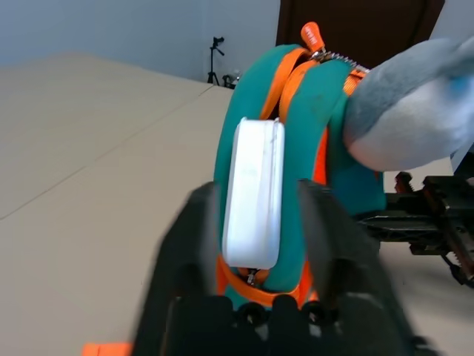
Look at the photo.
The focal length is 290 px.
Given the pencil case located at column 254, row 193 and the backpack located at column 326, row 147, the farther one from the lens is the backpack.
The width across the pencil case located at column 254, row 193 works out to 2.7 cm.
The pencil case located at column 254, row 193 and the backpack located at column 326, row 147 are 7.7 cm apart.
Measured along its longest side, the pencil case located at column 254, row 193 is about 8.7 cm.
